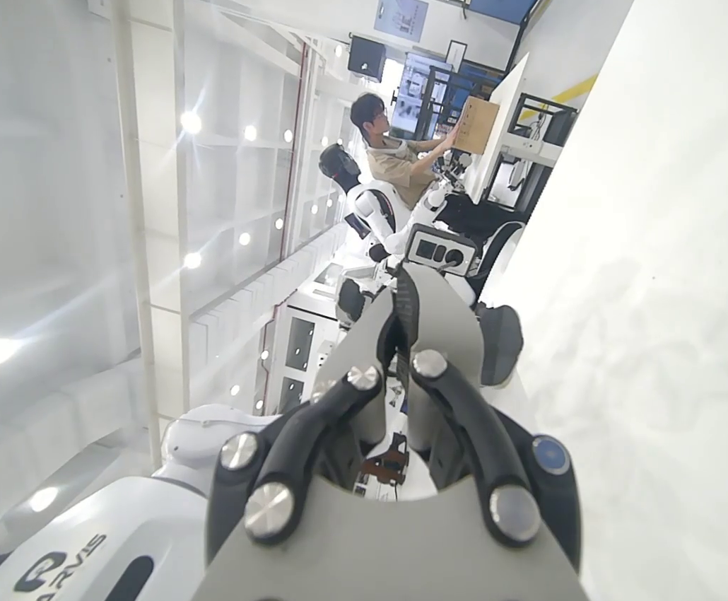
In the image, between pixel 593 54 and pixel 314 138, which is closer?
pixel 593 54

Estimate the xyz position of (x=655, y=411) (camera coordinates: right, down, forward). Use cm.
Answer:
(20.3, 7.8, 18.9)

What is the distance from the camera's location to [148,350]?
13.182 feet

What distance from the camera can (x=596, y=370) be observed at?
0.26m

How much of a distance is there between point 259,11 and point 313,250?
313.9 centimetres

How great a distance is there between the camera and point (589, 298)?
0.29m

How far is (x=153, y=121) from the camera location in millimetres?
3290

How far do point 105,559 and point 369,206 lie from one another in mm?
1293

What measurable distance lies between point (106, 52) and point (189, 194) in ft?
4.17

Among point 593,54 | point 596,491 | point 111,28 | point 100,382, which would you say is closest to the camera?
point 596,491

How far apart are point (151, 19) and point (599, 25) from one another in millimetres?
3603

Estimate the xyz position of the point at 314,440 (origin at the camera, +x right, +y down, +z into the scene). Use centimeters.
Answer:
(-1.0, 3.1, 7.5)

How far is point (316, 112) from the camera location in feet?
16.50

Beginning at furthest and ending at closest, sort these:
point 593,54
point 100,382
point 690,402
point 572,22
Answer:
point 100,382, point 572,22, point 593,54, point 690,402

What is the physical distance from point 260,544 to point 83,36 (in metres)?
4.26

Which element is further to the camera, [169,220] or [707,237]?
[169,220]

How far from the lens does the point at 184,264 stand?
3778mm

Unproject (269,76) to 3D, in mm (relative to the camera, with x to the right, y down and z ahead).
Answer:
(-1172, -2924, 4260)

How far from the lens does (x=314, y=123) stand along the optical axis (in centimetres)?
512.2

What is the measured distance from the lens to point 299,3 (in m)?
3.40

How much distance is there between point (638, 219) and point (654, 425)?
17.3 cm

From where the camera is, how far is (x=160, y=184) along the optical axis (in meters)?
3.48

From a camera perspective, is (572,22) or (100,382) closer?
(572,22)
